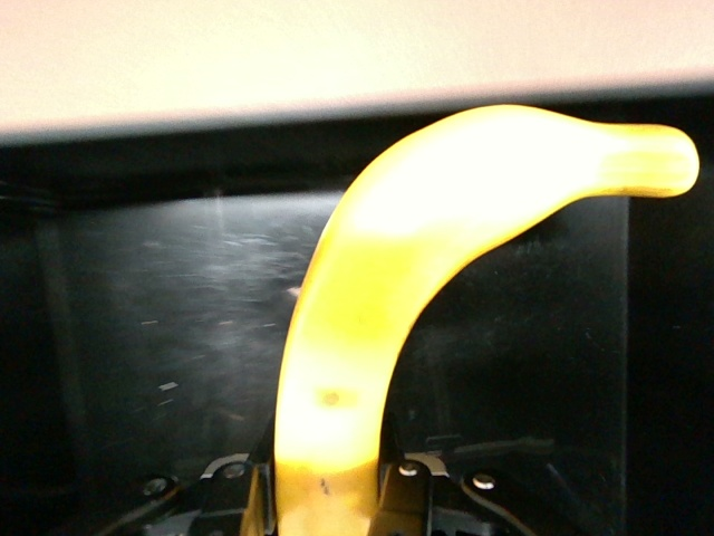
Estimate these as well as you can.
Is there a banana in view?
yes
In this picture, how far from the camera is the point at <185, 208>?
22.0 cm
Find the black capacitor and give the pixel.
not in frame
